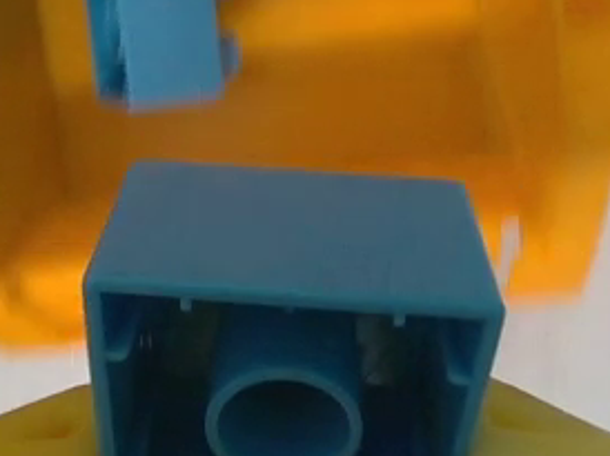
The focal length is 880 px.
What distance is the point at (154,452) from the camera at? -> The depth is 8.0 centimetres.
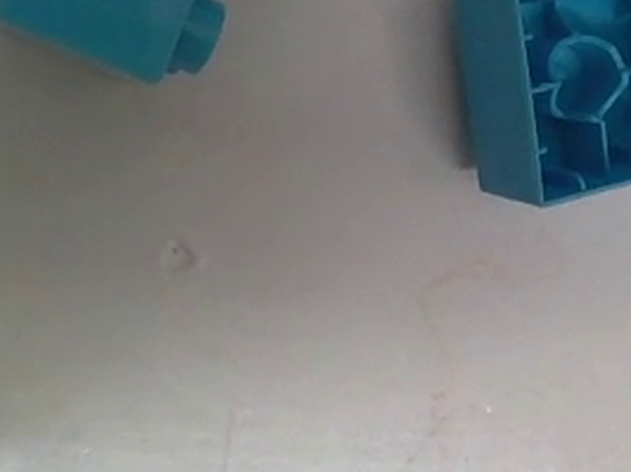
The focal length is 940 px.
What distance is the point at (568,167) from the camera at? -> The depth is 14.1 centimetres.
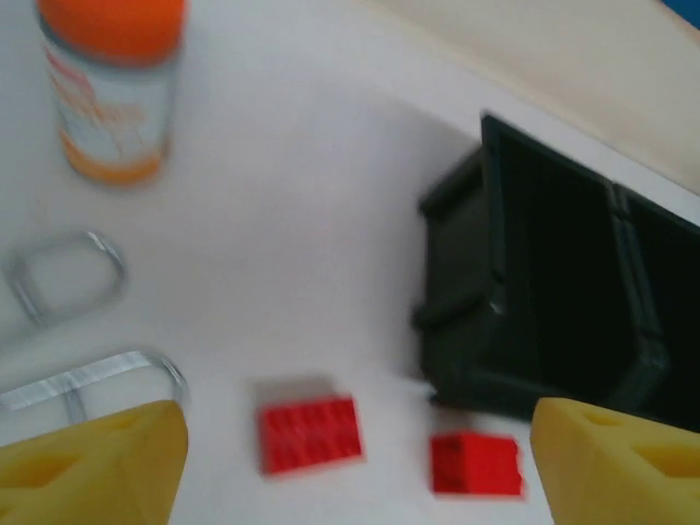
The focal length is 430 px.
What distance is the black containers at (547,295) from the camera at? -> The depth is 32.1 centimetres.
